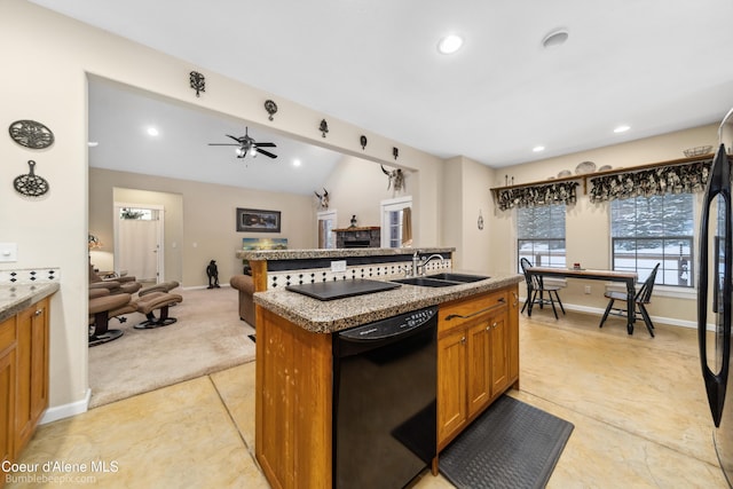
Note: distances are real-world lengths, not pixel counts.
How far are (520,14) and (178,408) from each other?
3.74 m

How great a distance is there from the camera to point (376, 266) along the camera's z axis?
215cm

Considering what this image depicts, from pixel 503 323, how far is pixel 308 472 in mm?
1630

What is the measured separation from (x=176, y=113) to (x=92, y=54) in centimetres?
356

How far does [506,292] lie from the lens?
213 centimetres

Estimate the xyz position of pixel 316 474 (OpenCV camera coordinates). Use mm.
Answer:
(-187, 865, 1035)

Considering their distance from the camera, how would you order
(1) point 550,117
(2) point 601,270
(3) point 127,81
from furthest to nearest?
(2) point 601,270, (1) point 550,117, (3) point 127,81

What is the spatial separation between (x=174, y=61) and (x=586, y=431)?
13.7ft

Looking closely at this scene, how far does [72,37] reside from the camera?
6.35ft

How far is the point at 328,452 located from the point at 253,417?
123 cm

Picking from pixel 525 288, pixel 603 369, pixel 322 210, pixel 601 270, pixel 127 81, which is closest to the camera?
pixel 127 81

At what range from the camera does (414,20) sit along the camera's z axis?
200cm

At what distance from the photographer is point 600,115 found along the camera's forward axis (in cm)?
335

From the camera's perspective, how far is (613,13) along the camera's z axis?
1.90 m

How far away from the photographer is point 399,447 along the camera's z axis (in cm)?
125

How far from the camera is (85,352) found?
1.97 meters

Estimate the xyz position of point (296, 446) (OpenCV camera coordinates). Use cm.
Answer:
(-29, 84, 114)

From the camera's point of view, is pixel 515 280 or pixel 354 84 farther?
pixel 354 84

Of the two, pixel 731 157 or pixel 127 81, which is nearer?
pixel 731 157

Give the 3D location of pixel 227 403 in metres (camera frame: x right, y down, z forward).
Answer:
(-1.06, 1.22, 2.11)

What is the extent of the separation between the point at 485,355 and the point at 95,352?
3.84m

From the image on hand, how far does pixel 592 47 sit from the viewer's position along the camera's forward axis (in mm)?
2221
